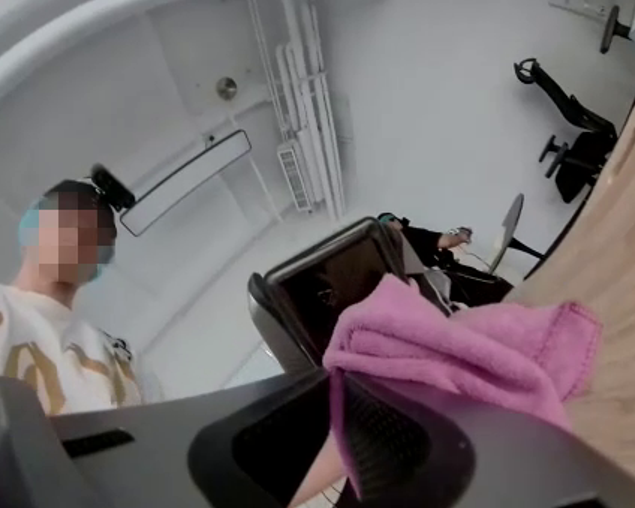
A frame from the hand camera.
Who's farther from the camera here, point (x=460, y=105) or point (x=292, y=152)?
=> point (x=292, y=152)
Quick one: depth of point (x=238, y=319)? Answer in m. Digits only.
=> 2.69
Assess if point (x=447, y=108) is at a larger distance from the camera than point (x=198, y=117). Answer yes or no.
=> No
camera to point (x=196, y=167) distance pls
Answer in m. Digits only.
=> 1.64
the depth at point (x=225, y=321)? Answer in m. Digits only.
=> 2.71
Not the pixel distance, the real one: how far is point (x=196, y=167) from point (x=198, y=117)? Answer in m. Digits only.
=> 0.69
